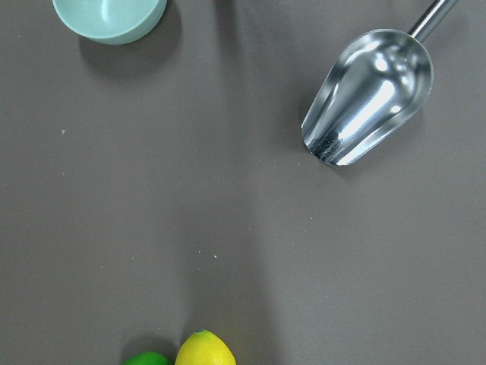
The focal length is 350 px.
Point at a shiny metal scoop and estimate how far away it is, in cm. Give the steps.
Pixel: (368, 94)
Endpoints: (352, 41), (416, 112)
Apparent size = sqrt((416 - 352)^2 + (112 - 41)^2) = 96 px
Physical size: about 9.8 cm
Depth = focal length * physical size / apparent size = 350 * 9.8 / 96 = 35.7 cm
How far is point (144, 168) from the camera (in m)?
0.425
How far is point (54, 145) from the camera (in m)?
0.443
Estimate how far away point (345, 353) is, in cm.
38.1
